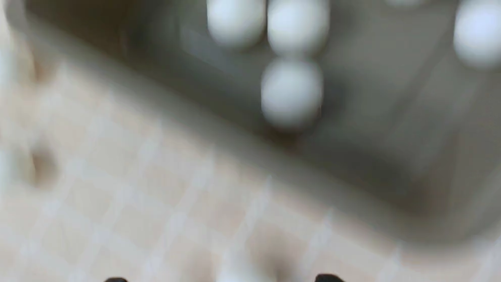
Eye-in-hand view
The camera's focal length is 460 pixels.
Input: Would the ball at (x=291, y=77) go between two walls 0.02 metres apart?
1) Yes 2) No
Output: 2
